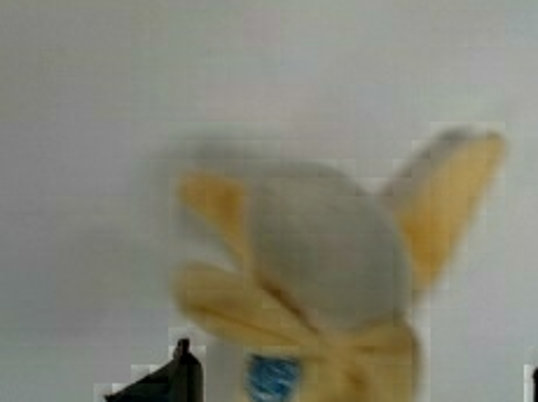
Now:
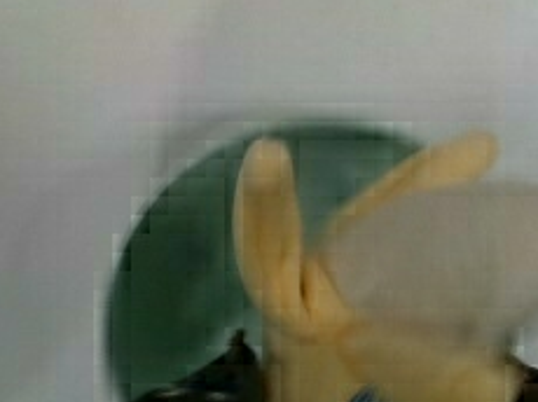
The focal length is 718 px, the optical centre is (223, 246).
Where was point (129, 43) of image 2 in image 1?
out of view
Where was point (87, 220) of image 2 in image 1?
out of view
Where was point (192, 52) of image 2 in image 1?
out of view
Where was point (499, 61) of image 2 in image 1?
out of view
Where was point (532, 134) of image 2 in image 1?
out of view
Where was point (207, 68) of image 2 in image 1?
out of view
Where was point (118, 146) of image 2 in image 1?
out of view
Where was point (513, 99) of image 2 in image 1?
out of view
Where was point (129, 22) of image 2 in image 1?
out of view
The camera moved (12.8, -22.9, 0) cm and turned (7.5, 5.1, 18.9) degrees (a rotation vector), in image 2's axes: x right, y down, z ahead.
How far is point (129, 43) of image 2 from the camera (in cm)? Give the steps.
Match in image 1: out of view, so can't triangulate
Depth ≈ 26.6 cm
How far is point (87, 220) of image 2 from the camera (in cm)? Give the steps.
Match in image 1: out of view, so can't triangulate
Depth ≈ 26.6 cm
